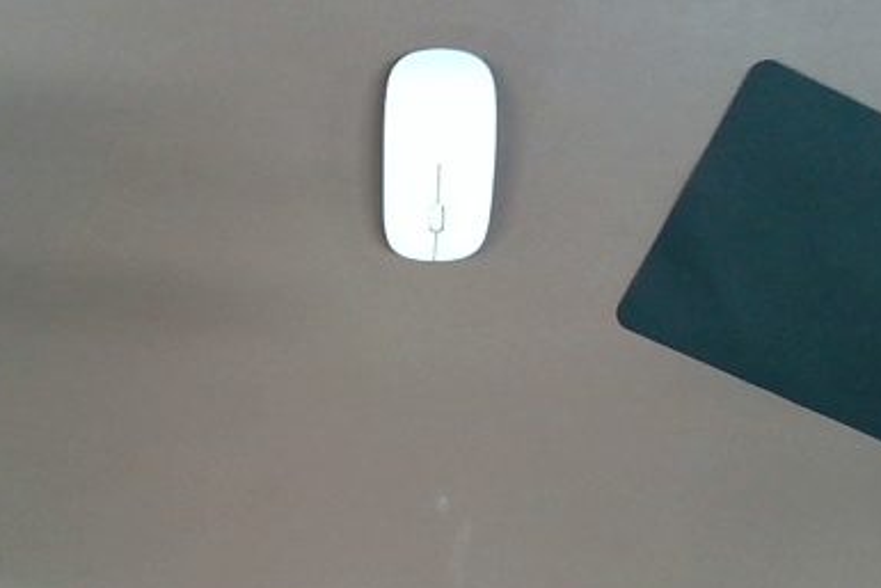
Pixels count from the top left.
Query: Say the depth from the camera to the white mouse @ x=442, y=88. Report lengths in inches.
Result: 17.8 in
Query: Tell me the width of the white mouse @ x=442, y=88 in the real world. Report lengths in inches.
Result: 2.3 in
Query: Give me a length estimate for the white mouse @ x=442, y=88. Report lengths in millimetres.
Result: 111 mm
